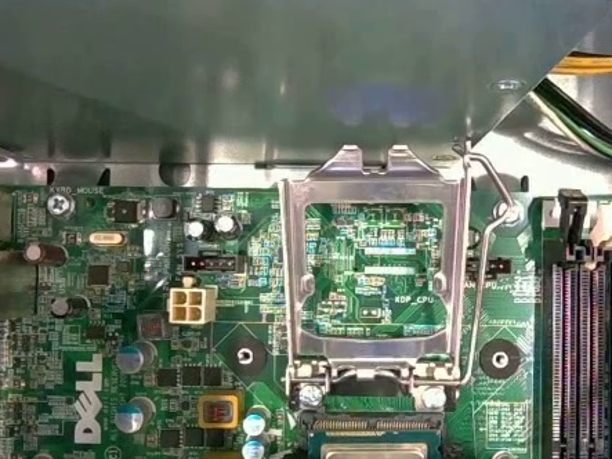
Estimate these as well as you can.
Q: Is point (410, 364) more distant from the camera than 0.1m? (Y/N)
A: Y
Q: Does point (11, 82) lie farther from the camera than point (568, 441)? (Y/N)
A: N
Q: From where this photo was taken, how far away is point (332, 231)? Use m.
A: 0.163m
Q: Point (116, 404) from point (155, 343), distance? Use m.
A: 0.021m
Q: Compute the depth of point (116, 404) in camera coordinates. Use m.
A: 0.163m
